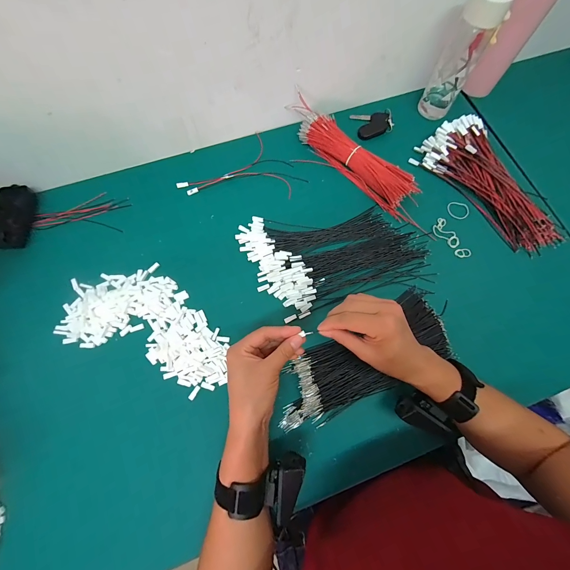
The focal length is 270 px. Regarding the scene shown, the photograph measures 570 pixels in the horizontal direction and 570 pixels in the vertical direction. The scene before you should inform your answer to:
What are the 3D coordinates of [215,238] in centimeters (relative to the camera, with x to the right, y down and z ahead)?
(-11.6, -7.7, 46.2)

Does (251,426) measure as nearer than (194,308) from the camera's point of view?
Yes

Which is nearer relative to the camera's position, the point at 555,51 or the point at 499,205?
the point at 499,205

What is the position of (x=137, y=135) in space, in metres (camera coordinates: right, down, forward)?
(-0.238, -0.241, 0.445)

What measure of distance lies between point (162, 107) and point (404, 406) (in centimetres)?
55.5

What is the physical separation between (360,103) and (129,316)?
56.9 cm

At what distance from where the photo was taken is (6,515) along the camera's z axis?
36.3cm

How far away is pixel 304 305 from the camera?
42.2 cm

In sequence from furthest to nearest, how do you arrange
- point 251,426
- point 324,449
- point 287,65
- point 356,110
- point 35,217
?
1. point 356,110
2. point 35,217
3. point 287,65
4. point 324,449
5. point 251,426

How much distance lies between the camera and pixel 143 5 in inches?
12.85

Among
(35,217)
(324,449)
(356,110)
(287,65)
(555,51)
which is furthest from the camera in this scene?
(555,51)

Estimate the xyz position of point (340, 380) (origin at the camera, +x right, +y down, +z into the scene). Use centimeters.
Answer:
(7.6, 13.1, 37.4)

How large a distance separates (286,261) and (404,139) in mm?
341

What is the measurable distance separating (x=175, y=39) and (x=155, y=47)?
2.9 cm

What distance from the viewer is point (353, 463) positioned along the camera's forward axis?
14.51 inches

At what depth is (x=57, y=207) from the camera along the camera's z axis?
485 millimetres

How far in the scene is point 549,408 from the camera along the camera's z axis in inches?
32.60

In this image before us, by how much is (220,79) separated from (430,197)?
1.276 ft

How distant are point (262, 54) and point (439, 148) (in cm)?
33.2

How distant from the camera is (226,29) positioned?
1.189ft

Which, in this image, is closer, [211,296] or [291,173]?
[211,296]

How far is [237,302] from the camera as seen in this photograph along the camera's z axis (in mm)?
430

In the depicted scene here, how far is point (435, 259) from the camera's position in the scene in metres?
0.443
